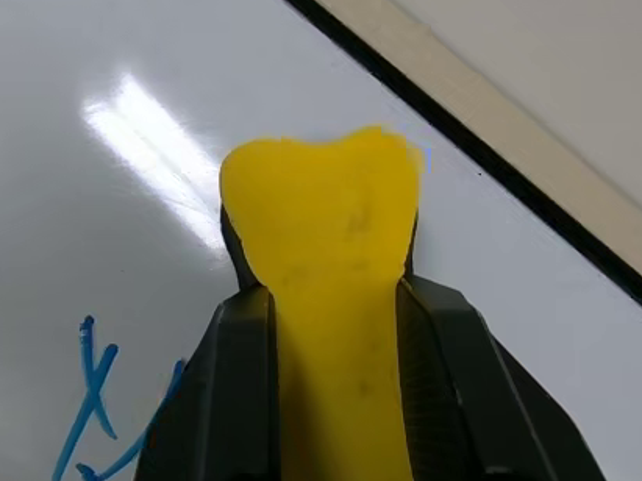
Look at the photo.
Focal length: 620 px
**From the camera's point of view, which is nearer: the surface at 358,242 or the surface at 466,80?**
the surface at 358,242

**Farther one, the surface at 472,378 or the surface at 395,461?**
the surface at 395,461

**What distance separates the surface at 236,2 from the camera in inches?**
approx. 5.1 in

**What's the z-distance of the surface at 470,146 from the camera in inches?**
approx. 5.1 in

**How far is it from the surface at 61,258 over to the surface at 472,378 in inches?**
approx. 3.4 in

**The surface at 61,258 — depth in inches?**
approx. 4.7 in

